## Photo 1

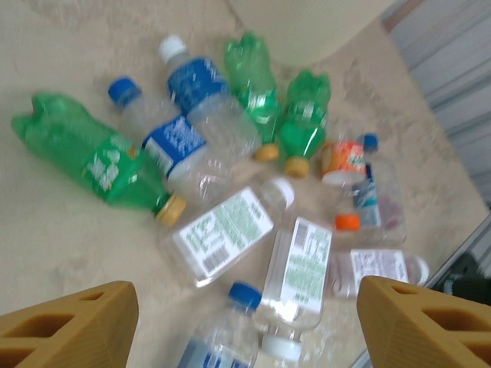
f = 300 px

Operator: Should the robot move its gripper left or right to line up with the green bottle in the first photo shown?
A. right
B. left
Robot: B
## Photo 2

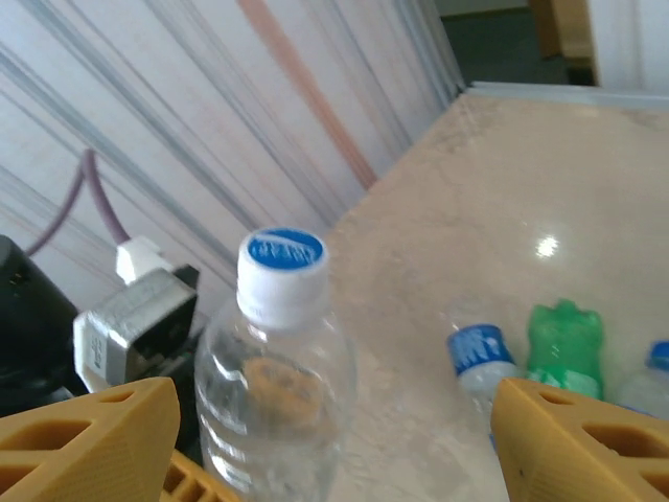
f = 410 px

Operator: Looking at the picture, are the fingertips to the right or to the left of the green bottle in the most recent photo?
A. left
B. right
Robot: A
